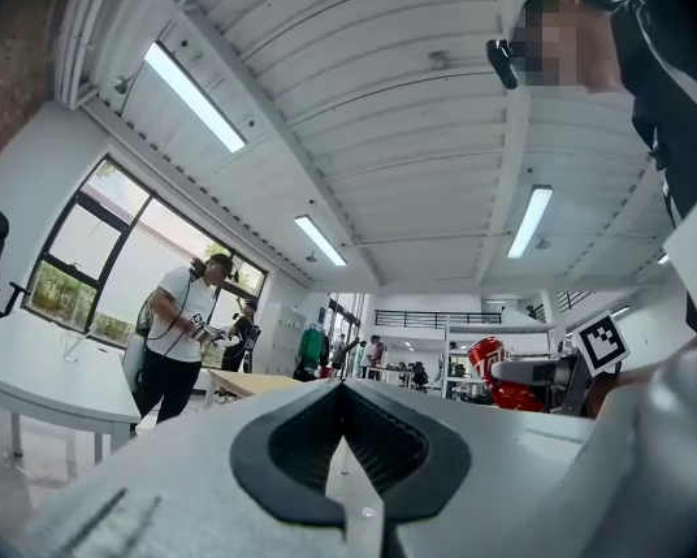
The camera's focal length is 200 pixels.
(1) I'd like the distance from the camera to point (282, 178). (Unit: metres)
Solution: 2.10 m.
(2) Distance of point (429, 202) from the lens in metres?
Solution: 2.10 m.
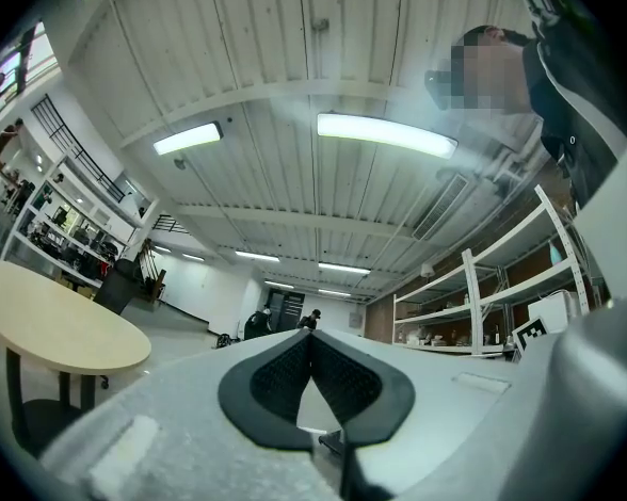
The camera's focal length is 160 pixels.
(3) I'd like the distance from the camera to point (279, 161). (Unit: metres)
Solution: 1.87 m.
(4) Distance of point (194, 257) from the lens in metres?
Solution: 4.81 m.
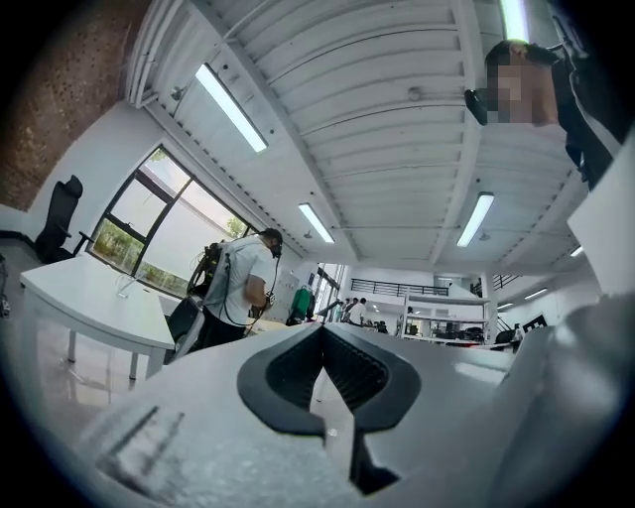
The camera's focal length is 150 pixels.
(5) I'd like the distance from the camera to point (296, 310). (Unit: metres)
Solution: 4.39 m.
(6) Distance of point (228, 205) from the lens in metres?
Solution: 2.98 m.
